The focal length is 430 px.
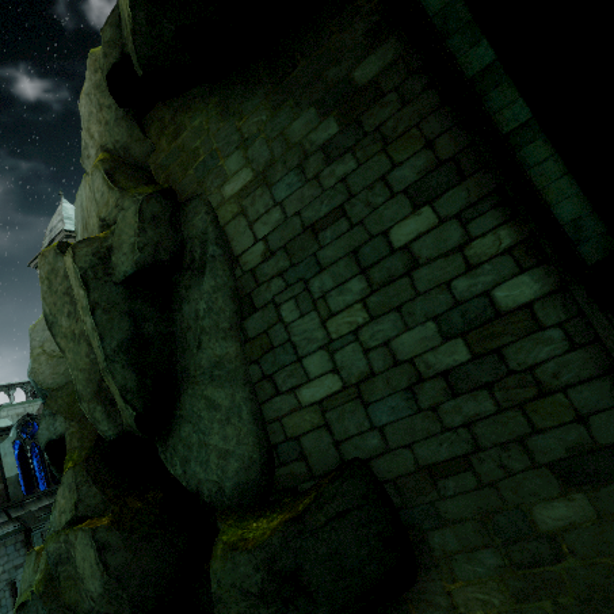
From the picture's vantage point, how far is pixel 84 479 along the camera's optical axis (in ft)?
36.5

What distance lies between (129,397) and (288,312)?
400 cm

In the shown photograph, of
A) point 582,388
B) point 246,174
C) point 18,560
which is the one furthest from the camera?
point 18,560

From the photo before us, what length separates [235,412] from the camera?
9380 millimetres

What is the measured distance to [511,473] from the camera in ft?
22.5

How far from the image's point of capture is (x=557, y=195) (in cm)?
597

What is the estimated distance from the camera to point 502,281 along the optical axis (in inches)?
269

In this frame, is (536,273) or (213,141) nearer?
(536,273)

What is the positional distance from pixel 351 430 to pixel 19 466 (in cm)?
3056

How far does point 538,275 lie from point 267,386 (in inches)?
215

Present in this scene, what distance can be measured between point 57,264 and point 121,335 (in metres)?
3.22

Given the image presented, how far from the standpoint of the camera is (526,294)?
21.9ft

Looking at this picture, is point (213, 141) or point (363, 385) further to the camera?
point (213, 141)

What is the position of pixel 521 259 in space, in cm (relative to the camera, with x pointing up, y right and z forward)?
(75, 328, 669)

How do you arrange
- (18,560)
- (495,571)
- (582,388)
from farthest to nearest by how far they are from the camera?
(18,560), (495,571), (582,388)

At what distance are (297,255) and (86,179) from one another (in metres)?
7.41

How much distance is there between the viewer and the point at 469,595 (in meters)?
7.21

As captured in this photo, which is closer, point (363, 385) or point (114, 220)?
point (363, 385)

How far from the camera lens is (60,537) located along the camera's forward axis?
11028 mm

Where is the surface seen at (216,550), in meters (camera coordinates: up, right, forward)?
(-4.34, -1.64, 7.97)

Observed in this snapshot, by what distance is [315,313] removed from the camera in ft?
28.1

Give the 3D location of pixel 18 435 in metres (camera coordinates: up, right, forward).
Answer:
(-7.34, -16.66, 25.07)

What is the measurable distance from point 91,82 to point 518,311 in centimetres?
1231
